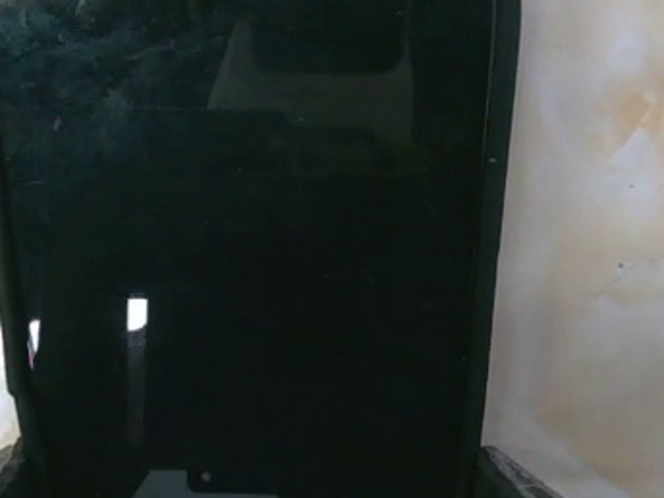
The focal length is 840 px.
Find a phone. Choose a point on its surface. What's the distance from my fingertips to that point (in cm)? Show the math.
Where the fingertips would meet: pixel (259, 469), depth ≈ 14.9 cm
Phone: pixel (238, 53), depth ≈ 11.8 cm
Forward = object depth − fingertip depth = 11.8 − 14.9 = -3.1 cm
Right of the fingertips ≈ -0.2 cm
Down from the fingertips ≈ -6.3 cm
Straight-line distance = √(forward² + right² + down²) = √((-3.1)² + (-0.2)² + (-6.3)²) = 7.0 cm
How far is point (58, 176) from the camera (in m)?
0.125
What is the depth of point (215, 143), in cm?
12.3
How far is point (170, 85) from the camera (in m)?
0.120
